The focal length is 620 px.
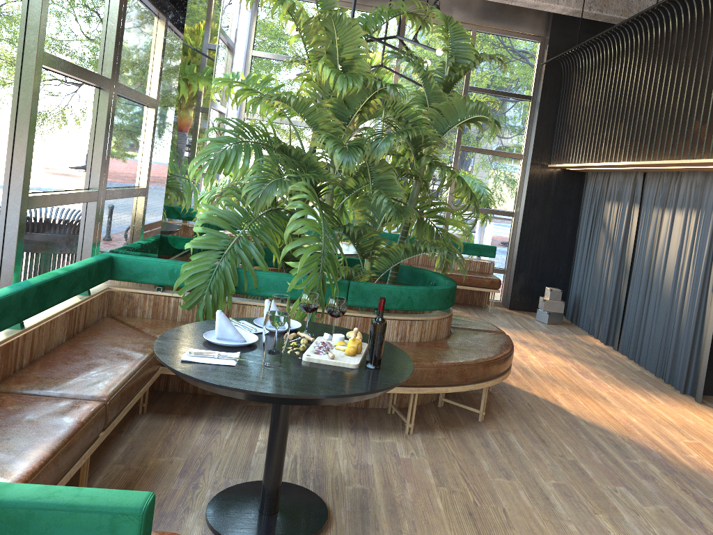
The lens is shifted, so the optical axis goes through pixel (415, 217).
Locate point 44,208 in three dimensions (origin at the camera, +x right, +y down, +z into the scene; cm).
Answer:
(-198, -5, 331)

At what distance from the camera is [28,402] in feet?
8.04

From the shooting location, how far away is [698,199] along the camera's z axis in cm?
576

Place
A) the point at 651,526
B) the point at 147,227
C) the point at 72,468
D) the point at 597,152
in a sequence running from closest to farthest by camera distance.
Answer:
1. the point at 72,468
2. the point at 651,526
3. the point at 147,227
4. the point at 597,152

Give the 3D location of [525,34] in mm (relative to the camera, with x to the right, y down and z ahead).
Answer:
(1503, -2516, 8477)

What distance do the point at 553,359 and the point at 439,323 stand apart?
2.26m

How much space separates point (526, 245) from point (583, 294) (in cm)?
102

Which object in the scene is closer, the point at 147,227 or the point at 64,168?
the point at 64,168

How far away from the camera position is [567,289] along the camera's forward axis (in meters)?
8.65

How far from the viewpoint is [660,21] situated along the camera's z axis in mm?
5898

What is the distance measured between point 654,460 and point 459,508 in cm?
161

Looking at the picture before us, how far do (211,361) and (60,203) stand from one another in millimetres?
1626

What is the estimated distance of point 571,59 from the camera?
8.09 meters

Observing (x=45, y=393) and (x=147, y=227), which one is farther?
(x=147, y=227)

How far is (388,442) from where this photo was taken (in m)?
3.67

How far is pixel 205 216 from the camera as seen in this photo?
3.87m

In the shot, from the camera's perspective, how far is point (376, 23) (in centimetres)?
514

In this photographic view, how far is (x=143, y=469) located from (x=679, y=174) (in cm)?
532

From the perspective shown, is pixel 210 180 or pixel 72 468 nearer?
pixel 72 468

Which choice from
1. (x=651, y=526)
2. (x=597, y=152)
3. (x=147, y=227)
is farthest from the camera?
(x=597, y=152)

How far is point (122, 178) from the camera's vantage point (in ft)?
13.0

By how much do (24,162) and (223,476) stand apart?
5.83 feet

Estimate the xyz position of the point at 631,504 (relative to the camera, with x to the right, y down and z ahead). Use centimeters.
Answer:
(117, 154, 332)
